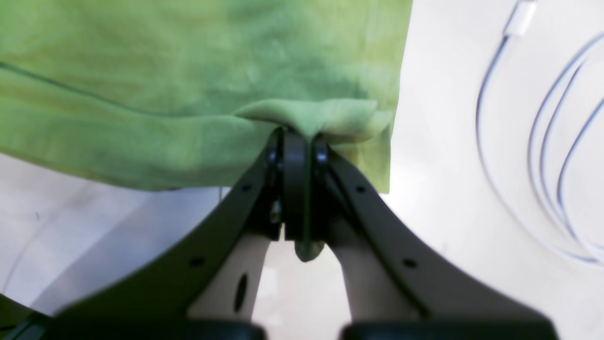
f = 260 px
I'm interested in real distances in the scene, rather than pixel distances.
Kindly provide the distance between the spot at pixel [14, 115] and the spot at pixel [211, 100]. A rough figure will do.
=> 0.12 m.
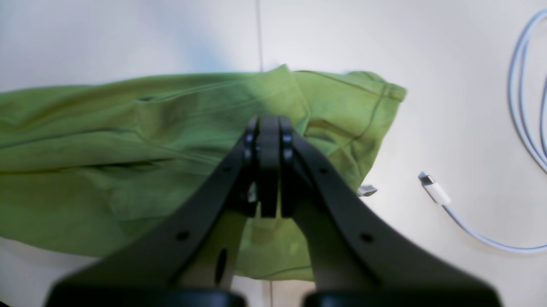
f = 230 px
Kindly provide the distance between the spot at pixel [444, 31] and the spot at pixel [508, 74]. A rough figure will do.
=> 0.06 m.
